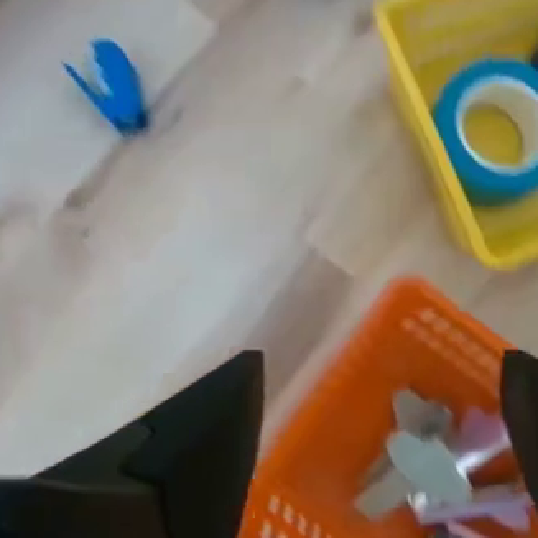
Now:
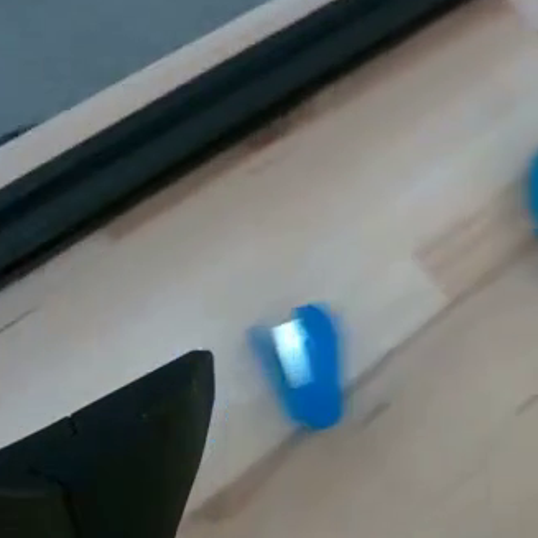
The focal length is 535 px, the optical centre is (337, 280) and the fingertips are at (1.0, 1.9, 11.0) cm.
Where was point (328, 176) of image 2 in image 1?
out of view
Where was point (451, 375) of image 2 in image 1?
[229, 79]
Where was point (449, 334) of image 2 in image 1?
[223, 50]
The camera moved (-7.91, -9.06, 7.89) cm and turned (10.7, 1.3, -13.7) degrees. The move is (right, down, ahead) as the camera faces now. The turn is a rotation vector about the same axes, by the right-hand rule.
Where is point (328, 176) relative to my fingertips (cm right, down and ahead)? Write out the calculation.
Same point in image 1: out of view, so can't triangulate
Depth by eye ≈ 20.1 cm
Right of the camera = (x − centre x) × depth / focal length = (328 − 337) × 20.1 / 535 = -0.3 cm
Down from the camera = (y − centre y) × depth / focal length = (176 − 280) × 20.1 / 535 = -3.9 cm
Offset = (right, down, depth) − fingertips = (-0.3, -3.9, 20.1) − (1.0, 1.9, 11.0) = (-1.3, -5.8, 9.1) cm
If I closed now, would that point be between the fingertips? no
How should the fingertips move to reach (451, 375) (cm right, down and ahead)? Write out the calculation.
Same point in image 1: (229, 79)
Lens distortion: small
Corrected for the turn = (229, 79) rotated by (-10.7, -1.3, 13.7) degrees = (259, 165)
Shift in y = 165 − 375 = -210 px
Pixels from centre = 165 − 280 = -115 px
Depth = (focal length × move down − pixels from centre × move ahead) / shift = (535 × (-9.06) − (-115) × 7.89) / (-210) = (-4847.1 − (-907.35)) / (-210) = -3939.75 / (-210) = 18.8 cm
Right of the camera = (x − centre x) × depth / focal length = (451 − 337) × 18.8 / 535 = 4.0 cm
Down from the camera = (y − centre y) × depth / focal length = (375 − 280) × 18.8 / 535 = 3.3 cm
Offset = (right, down, depth) − fingertips = (4.0, 3.3, 18.8) − (1.0, 1.9, 11.0) = (3.0, 1.4, 7.8) cm
If I closed now, would that point be between the fingertips? no
